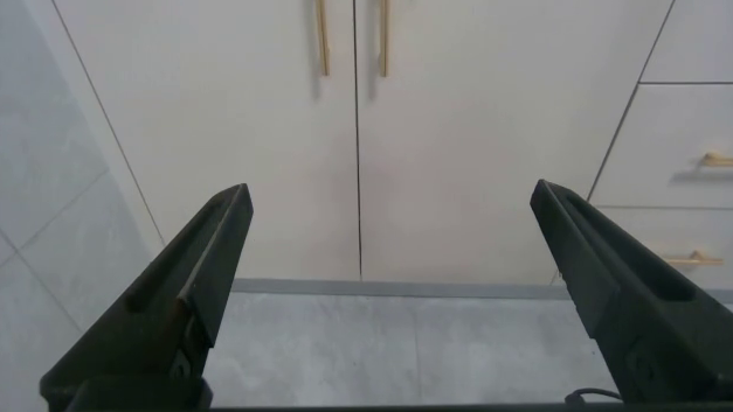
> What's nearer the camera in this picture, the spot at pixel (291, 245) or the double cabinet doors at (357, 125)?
the double cabinet doors at (357, 125)
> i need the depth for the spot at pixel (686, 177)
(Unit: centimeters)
62.7cm
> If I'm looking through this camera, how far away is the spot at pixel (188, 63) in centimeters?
53.5cm
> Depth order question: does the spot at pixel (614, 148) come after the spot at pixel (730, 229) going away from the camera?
no
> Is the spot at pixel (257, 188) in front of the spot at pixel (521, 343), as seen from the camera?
yes
